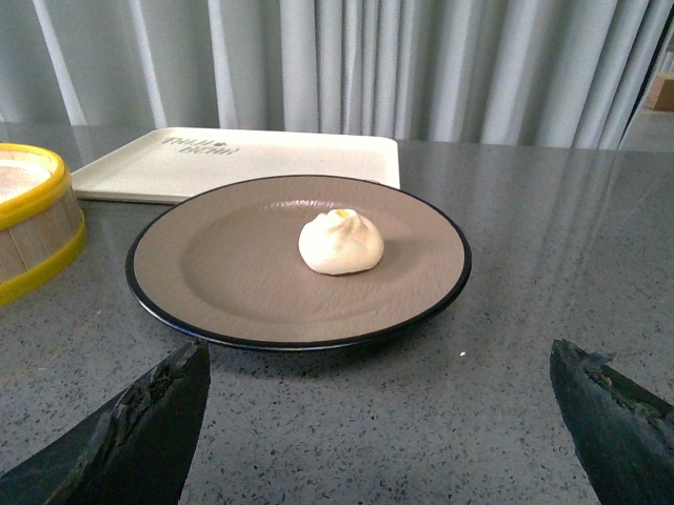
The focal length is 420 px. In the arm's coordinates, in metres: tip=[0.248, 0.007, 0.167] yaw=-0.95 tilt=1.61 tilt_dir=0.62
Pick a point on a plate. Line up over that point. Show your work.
Plate: pixel (216, 267)
Going straight down, the gripper lands: below the picture
Error right in the picture ≈ -0.093 m
Error up in the picture ≈ 0.178 m
Picture right, in the arm's axes = (cos(yaw), sin(yaw)) = (cos(-0.95), sin(-0.95)) = (0.582, -0.813)
Picture up, in the arm's axes = (-sin(yaw), cos(yaw)) = (0.813, 0.582)
Move = error right × picture right + error up × picture up = -0.093 × (0.582, -0.813) + 0.178 × (0.813, 0.582) = (0.091, 0.179) m
New position = tip + move = (0.248, 0.007) + (0.091, 0.179) = (0.339, 0.186) m
Length of the move = √(0.091² + 0.179²) = 0.201 m
Lined up already (within 0.02 m)? 0.201 ≥ 0.02, so no
